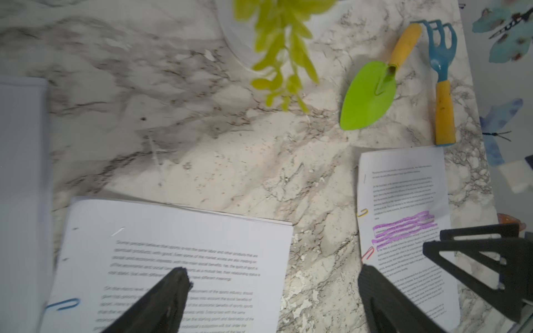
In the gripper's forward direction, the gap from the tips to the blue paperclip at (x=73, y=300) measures 3.3 cm.
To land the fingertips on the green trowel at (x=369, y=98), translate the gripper 13.7 cm to the right, 5.4 cm up and 20.7 cm forward.
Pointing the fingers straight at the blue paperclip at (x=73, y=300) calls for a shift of 16.8 cm to the left and 7.7 cm down.
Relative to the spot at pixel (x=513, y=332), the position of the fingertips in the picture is higher.
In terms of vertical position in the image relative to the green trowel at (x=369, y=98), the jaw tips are further down.
